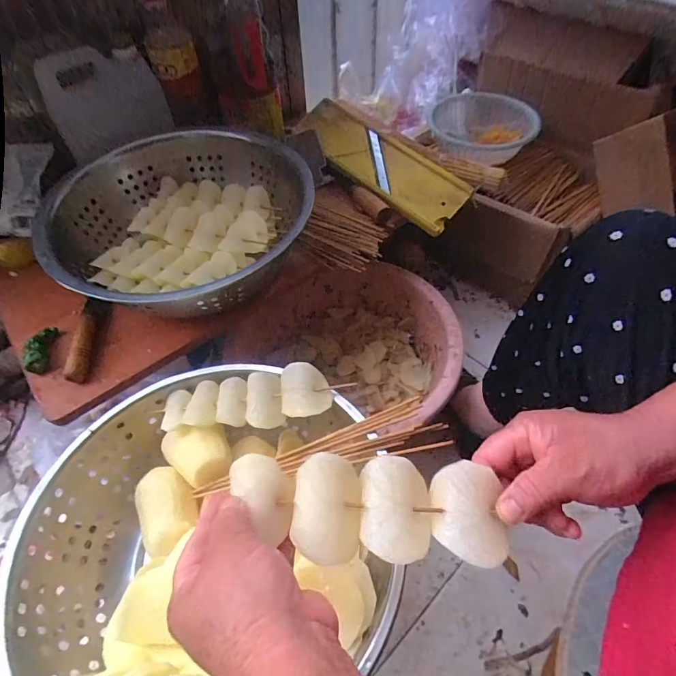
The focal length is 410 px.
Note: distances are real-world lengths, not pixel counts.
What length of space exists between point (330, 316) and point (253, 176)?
0.32 m

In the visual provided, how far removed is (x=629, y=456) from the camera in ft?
0.86

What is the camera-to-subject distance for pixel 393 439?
400mm

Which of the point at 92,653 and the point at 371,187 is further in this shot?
the point at 371,187

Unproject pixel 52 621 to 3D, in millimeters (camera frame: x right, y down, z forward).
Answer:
(-244, 242, 347)

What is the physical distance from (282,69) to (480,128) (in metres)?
0.48

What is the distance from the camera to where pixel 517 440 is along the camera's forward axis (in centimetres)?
30.0

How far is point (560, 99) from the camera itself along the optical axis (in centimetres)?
89.1

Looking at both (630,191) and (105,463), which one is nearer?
(105,463)

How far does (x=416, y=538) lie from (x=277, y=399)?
0.690ft

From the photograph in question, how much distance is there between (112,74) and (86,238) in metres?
0.26

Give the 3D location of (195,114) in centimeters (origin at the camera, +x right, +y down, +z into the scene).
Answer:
(-24.3, -38.1, 69.5)

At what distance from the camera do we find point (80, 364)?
0.52 metres

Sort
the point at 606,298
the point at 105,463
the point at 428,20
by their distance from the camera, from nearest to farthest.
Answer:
the point at 606,298 < the point at 105,463 < the point at 428,20

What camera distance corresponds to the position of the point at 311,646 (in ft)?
0.63

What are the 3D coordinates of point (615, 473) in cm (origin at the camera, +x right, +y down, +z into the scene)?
(17.5, 8.6, 25.7)

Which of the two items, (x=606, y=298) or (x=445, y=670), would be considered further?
(x=445, y=670)

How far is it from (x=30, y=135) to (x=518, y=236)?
2.869 feet

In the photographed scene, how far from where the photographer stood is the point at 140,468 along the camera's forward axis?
470mm

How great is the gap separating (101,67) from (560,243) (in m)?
0.84

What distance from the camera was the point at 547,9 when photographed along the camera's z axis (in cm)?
86.8

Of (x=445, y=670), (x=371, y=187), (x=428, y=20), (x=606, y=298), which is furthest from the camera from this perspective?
(x=428, y=20)

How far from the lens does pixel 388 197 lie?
27.47 inches
